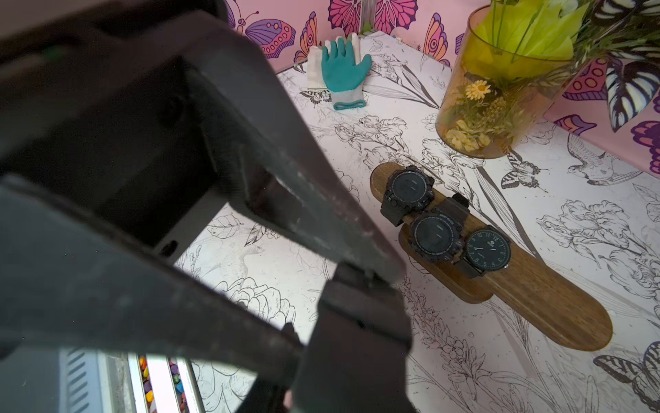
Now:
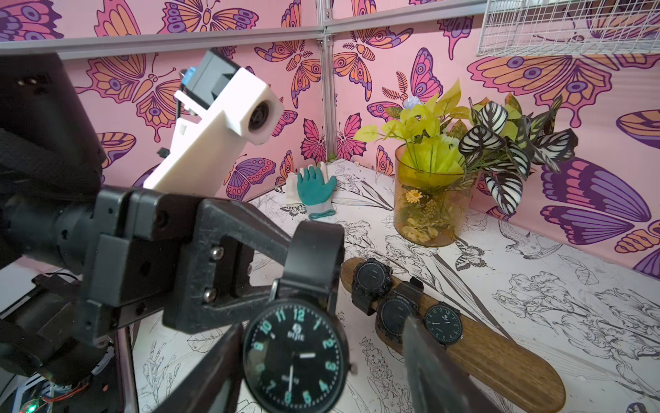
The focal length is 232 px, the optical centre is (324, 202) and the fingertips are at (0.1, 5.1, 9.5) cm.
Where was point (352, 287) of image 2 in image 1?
[384, 196]
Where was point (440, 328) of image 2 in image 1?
[483, 254]
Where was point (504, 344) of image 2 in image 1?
[555, 279]
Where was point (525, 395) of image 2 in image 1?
[563, 331]
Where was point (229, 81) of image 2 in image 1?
out of view
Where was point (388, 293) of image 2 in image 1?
[428, 208]
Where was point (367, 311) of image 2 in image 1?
[396, 223]
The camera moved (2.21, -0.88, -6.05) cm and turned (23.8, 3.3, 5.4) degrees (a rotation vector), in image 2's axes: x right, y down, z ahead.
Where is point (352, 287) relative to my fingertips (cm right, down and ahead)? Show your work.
Same point in image 1: (384, 196)
Lens distortion: small
With the camera's turn undone = (384, 196) rotated by (-23.8, -3.3, -5.4) degrees = (378, 291)
Disparity in x = 378 - 352 = 26 px
Pixels from centre = 378 - 324 = 54 px
Depth = (focal length · move right - pixels from centre · move ahead) / disparity = (232 · 2.21 - 54 · (-6.05)) / 26 = (512.72 - (-326.7)) / 26 = 839.42 / 26 = 32.3 cm
Right of the camera ≈ 4.0 cm
Down from the camera ≈ 11.0 cm
Offset = (right, down, depth) - fingertips = (4.0, 11.0, 32.3) - (0.1, 5.1, 9.5) = (3.9, 5.9, 22.8) cm
Between the fingers? no
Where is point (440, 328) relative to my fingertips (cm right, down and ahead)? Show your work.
Same point in image 1: (483, 254)
Lens distortion: small
With the camera's turn undone = (483, 254) rotated by (-23.8, -3.3, -5.4) degrees = (501, 349)
Disparity in x = 501 - 440 = 61 px
Pixels from centre = 501 - 324 = 177 px
Depth = (focal length · move right - pixels from centre · move ahead) / disparity = (232 · 2.21 - 177 · (-6.05)) / 61 = (512.72 - (-1070.85)) / 61 = 1583.57 / 61 = 26.0 cm
Right of the camera ≈ 13.2 cm
Down from the camera ≈ 13.2 cm
Offset = (right, down, depth) - fingertips = (13.2, 13.2, 26.0) - (0.1, 5.1, 9.5) = (13.1, 8.1, 16.5) cm
Between the fingers? no
